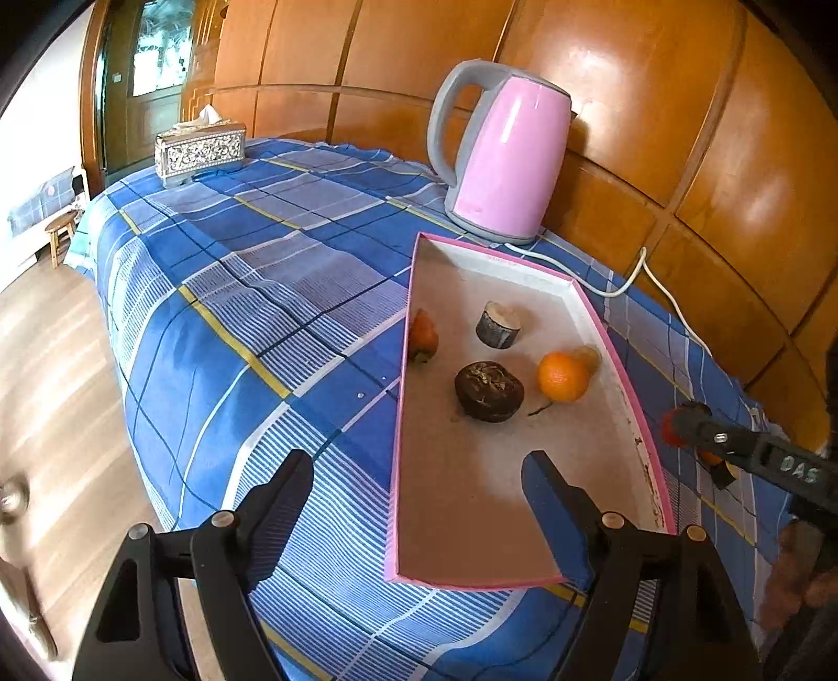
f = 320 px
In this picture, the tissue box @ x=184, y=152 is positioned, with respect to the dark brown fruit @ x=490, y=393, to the left.
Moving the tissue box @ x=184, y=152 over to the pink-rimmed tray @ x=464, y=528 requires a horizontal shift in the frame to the right.
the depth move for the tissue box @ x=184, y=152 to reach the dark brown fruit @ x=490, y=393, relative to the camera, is closer
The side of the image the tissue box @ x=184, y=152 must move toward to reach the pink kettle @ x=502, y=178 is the right.
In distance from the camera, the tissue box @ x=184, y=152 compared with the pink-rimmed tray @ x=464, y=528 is farther.
